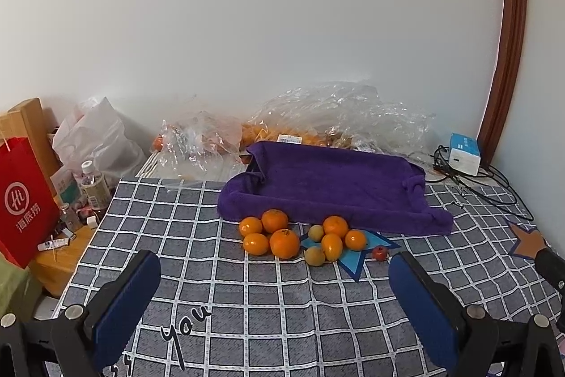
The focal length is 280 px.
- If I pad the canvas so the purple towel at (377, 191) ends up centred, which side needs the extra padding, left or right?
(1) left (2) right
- 2
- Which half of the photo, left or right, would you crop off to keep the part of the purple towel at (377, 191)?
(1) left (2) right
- 1
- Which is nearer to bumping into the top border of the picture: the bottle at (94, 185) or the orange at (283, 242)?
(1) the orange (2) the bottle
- 2
